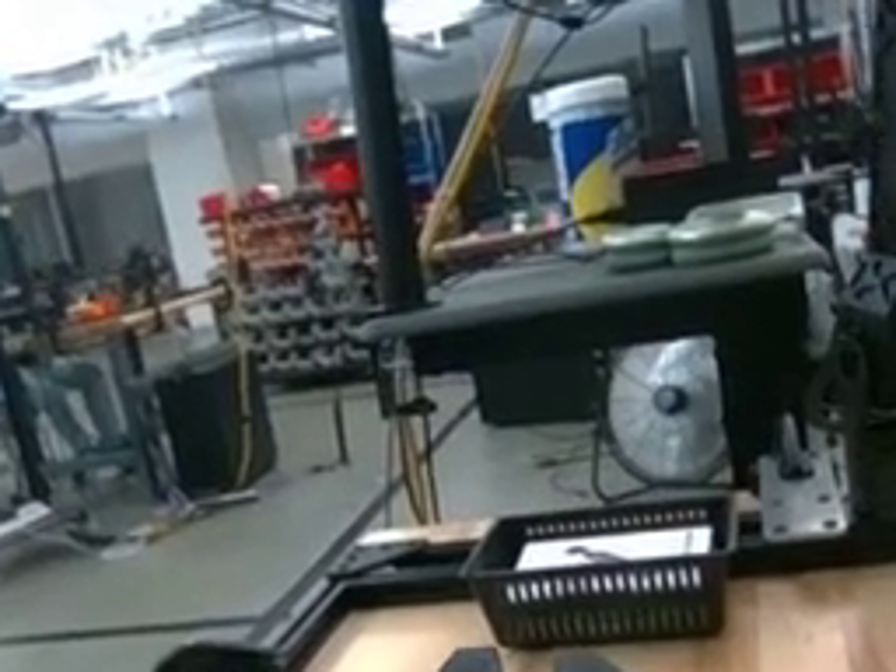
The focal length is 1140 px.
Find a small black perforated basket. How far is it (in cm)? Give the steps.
Pixel: (603, 600)
Edges: (475, 587), (726, 564)
Size in pixels = √((726 - 475)² + (587 - 564)²) = 252 px
Physical size ≈ 13.8 cm
Distance = focal length · physical size / size in pixels = 1140 · 13.8 / 252 = 62.4 cm
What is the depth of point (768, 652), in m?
0.592
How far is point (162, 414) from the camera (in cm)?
438.5
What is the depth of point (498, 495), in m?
3.432
